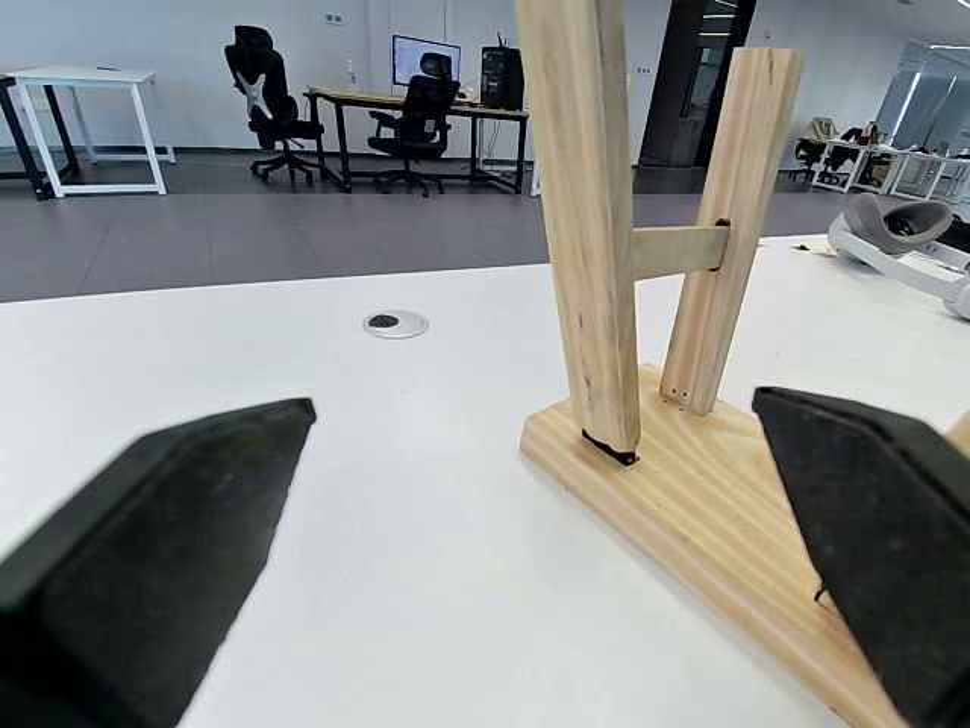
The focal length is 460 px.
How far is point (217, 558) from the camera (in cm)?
6.7
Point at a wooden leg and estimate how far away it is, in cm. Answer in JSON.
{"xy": [573, 53], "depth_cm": 15.7}
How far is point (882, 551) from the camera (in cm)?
6.3
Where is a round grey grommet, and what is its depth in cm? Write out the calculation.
Pixel: (385, 325)
Endpoints: (362, 324), (428, 324)
Apparent size = 428 - 362 = 66 px
Physical size: about 5.9 cm
Distance = focal length * physical size / apparent size = 460 * 5.9 / 66 = 41.1 cm
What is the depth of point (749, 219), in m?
0.252
